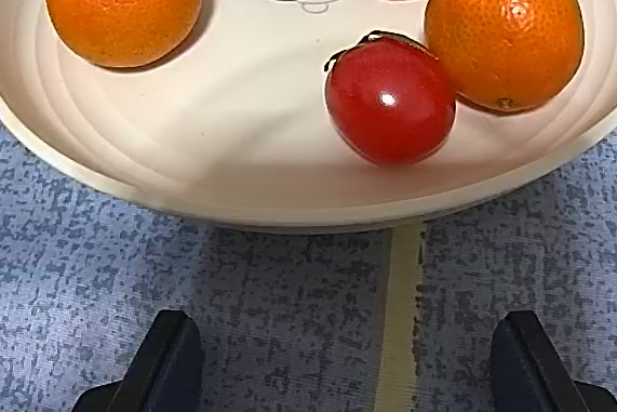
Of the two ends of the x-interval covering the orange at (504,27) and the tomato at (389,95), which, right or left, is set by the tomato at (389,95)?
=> left
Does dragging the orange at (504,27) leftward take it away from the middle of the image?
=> no
